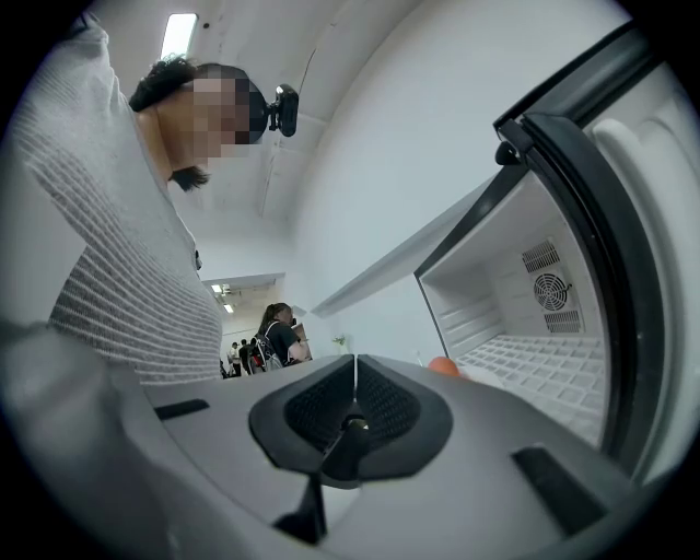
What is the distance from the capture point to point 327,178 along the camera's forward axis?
4.816 feet

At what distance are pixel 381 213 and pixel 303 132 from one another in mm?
1401

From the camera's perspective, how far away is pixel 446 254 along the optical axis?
26.6cm

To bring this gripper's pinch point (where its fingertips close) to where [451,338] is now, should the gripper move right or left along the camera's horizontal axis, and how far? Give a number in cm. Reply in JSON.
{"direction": "right", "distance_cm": 26.7}

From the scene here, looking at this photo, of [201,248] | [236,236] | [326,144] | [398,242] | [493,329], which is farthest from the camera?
[236,236]

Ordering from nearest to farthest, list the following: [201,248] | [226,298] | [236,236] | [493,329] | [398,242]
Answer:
[493,329] < [398,242] < [201,248] < [236,236] < [226,298]

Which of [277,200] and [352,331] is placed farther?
[277,200]

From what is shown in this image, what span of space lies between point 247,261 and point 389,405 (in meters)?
2.556

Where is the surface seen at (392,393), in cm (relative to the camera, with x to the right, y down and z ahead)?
(2.0, 5.8, 7.0)

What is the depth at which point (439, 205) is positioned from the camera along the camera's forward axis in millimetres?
695

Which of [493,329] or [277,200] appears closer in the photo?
[493,329]

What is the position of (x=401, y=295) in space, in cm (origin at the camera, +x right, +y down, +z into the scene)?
(34.7, 14.1, 112.1)

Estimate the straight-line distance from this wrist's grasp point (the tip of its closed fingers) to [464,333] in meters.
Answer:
0.422

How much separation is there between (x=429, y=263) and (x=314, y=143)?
2012 millimetres

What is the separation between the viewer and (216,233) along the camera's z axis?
1951mm

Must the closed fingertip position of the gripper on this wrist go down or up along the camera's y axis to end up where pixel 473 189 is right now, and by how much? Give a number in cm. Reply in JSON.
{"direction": "up", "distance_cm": 41.2}

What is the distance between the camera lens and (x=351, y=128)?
1.098 m

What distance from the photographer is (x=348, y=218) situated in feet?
4.205

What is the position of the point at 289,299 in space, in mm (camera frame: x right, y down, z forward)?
(-1064, 397, 2664)

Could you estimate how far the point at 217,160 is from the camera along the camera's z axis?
1.400 meters

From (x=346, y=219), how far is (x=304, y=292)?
4.261ft

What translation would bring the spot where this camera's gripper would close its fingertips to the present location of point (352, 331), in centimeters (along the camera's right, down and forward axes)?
(1.1, 52.8, 154.0)

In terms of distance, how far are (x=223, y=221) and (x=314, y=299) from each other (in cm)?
184.1

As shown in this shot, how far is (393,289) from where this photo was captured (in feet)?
3.867

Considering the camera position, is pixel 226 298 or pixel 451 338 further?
pixel 226 298

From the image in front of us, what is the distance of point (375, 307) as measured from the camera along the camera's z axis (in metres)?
1.346

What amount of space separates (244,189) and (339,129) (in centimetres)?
163.3
